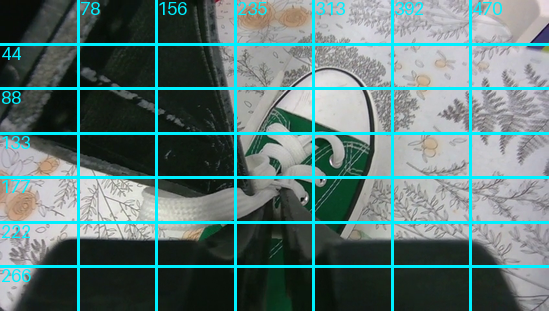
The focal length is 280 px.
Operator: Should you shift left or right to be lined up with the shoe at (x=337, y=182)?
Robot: right
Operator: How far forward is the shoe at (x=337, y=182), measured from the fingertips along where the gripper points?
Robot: 0.022m
